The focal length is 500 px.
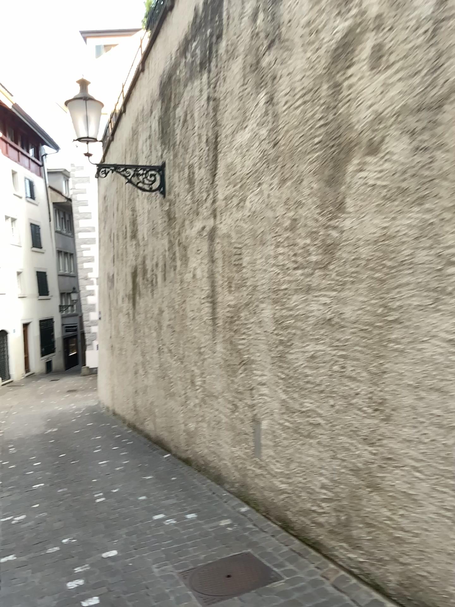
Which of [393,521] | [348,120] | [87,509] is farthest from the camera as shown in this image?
[87,509]

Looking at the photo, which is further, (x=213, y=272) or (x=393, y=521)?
(x=213, y=272)

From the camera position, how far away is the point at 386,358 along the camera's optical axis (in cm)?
241

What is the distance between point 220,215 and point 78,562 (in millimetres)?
2947

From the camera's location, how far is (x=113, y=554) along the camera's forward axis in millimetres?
3453

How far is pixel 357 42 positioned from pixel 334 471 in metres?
2.32

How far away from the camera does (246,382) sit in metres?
4.06

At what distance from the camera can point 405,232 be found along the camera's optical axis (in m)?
2.26

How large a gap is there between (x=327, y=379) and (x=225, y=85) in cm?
294

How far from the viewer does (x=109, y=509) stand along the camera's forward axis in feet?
14.3

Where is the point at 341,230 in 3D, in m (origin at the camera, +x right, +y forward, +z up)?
(0.63, 2.75, 0.37)

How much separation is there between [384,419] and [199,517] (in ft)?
6.95

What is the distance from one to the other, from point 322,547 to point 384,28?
2.86 metres

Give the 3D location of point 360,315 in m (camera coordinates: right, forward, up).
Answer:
(0.69, 2.59, -0.10)

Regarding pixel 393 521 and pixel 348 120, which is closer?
pixel 393 521

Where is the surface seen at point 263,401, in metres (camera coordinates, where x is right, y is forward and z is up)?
(0.27, 3.76, -0.77)

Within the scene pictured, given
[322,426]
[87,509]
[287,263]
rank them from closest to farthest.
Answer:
1. [322,426]
2. [287,263]
3. [87,509]

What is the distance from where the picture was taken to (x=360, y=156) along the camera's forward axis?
259 centimetres

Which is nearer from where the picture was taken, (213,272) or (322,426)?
(322,426)

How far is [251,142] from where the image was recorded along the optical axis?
392 centimetres

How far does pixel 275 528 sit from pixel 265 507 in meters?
0.26

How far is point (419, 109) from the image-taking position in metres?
2.18

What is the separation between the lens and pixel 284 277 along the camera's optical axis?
340 cm
